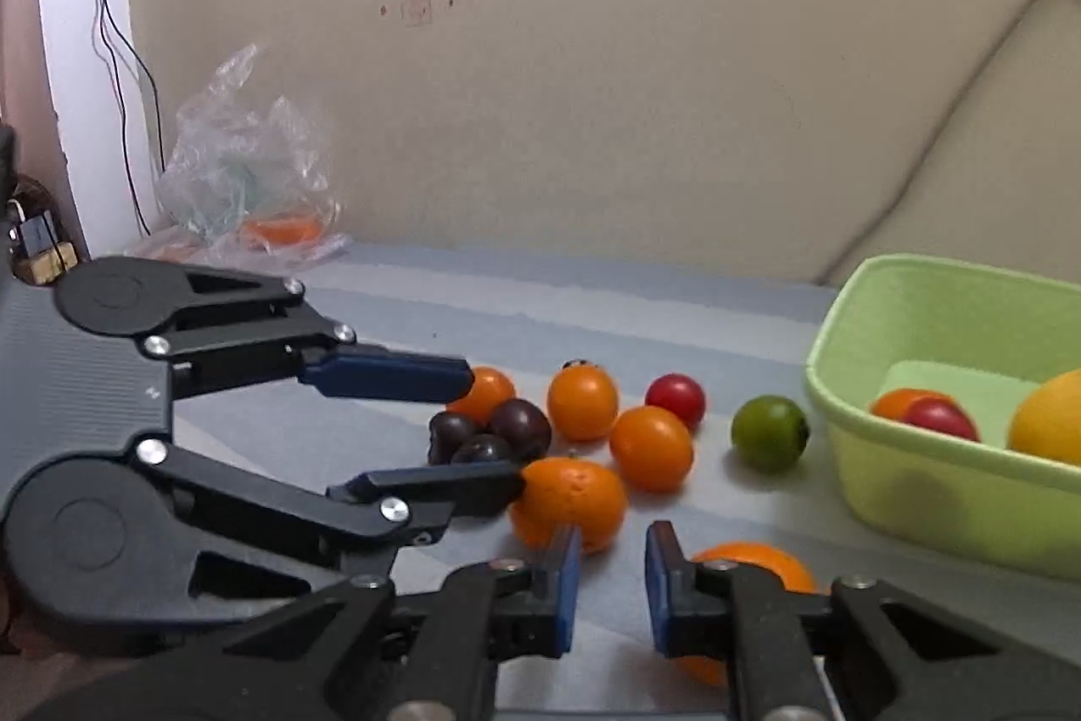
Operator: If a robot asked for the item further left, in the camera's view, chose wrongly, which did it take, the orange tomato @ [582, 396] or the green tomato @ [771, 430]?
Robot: The green tomato
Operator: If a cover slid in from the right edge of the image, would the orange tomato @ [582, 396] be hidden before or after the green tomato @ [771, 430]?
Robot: After
